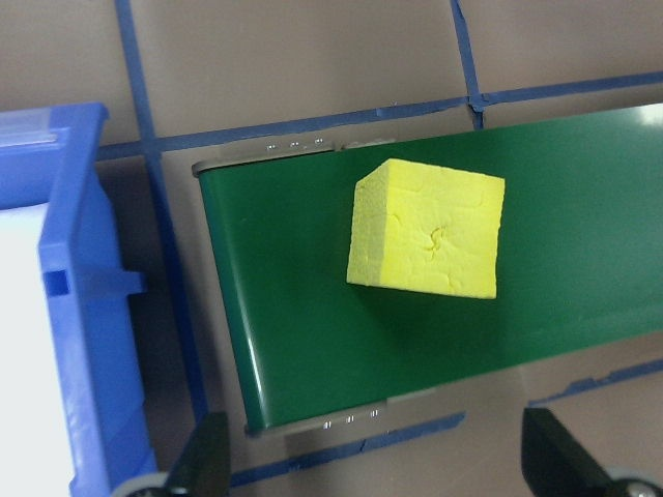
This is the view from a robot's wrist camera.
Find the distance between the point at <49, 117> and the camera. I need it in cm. about 26.1 cm
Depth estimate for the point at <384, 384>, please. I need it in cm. about 27.4 cm
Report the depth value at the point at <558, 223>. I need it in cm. about 29.4 cm
